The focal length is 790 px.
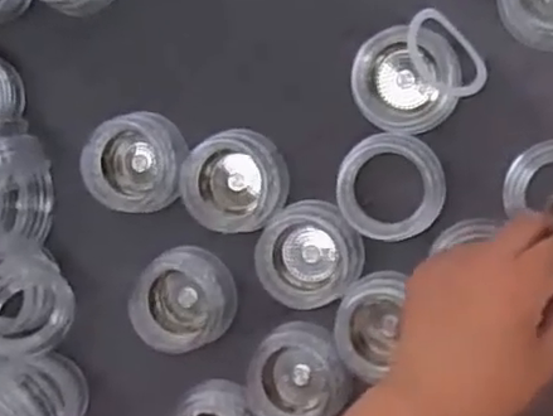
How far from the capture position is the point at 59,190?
551 millimetres

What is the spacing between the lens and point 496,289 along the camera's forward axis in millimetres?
355

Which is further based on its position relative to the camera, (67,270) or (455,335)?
(67,270)

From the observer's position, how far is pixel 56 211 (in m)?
0.552

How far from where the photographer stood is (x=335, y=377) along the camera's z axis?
48.2 centimetres

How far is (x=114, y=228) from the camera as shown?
56.9 cm

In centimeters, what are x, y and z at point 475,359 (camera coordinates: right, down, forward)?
(8.9, 6.7, 35.3)

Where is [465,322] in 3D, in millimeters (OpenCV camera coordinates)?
(85, 51, 356)

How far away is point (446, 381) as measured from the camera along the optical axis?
1.165 feet

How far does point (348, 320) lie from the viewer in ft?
1.588

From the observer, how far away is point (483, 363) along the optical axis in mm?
351

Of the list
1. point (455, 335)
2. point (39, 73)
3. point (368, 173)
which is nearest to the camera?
point (455, 335)

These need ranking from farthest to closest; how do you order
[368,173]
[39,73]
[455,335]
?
1. [39,73]
2. [368,173]
3. [455,335]

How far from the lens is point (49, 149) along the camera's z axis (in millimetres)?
542

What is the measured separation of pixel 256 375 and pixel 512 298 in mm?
208

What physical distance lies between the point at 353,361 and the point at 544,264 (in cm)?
15.8

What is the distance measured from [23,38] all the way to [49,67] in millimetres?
25

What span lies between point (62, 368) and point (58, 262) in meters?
0.071

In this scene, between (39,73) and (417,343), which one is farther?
(39,73)

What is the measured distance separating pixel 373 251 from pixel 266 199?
74 mm

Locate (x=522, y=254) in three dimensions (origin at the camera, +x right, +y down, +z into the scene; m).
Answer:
(0.112, 0.021, 0.358)

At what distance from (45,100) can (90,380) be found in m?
0.195
